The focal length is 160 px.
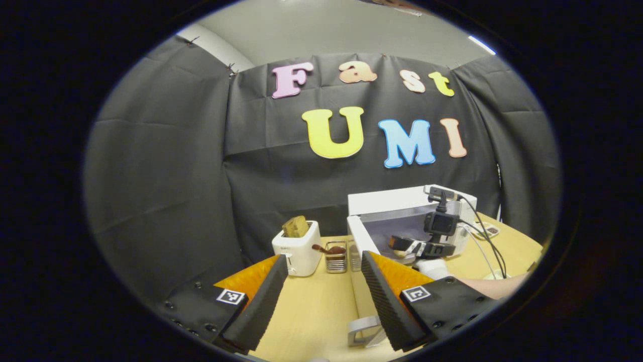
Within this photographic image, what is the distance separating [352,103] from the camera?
2.874 ft

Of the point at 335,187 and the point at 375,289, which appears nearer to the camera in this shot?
the point at 375,289

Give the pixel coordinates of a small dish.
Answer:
(485,231)

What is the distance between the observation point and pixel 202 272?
0.52 meters

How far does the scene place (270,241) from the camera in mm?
897

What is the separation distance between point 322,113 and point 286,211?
692 mm

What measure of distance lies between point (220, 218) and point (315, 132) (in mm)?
767

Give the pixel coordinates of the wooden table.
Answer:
[311, 311]

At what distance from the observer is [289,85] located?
2.930ft

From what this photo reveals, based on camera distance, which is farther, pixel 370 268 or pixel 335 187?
pixel 335 187

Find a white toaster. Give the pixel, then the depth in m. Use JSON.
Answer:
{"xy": [296, 251], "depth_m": 0.485}

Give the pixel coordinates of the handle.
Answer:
(364,329)

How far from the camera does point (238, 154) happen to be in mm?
844

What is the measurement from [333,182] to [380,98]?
0.70 m

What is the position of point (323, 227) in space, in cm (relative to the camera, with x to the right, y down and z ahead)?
(1.2, 28.6, 88.9)

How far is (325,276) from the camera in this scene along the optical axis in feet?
1.69

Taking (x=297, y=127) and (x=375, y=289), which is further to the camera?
(x=297, y=127)

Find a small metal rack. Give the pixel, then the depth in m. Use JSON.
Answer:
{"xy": [336, 257], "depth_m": 0.523}

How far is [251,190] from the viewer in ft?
2.84

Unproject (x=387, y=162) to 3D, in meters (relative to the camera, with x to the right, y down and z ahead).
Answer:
(0.385, -0.139, 0.876)

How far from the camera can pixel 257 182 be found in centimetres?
87.2

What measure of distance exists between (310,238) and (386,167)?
63.2 cm

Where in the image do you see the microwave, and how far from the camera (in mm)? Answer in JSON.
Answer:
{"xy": [402, 200], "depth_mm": 503}
